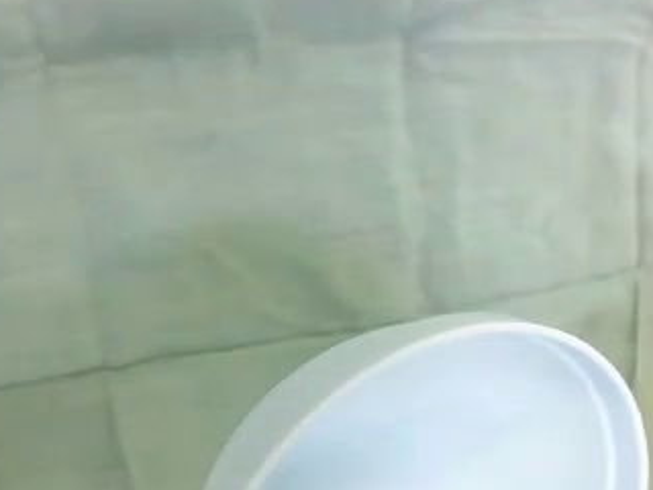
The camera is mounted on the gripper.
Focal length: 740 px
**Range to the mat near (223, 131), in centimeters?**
~22.4 cm.

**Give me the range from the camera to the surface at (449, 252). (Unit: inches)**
~10.3 in.

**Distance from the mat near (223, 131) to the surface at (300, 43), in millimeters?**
~37 mm.

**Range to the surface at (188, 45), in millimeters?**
~214 mm.

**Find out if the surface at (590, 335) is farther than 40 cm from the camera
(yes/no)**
No.

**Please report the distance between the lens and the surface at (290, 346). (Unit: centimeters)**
~24.3 cm.

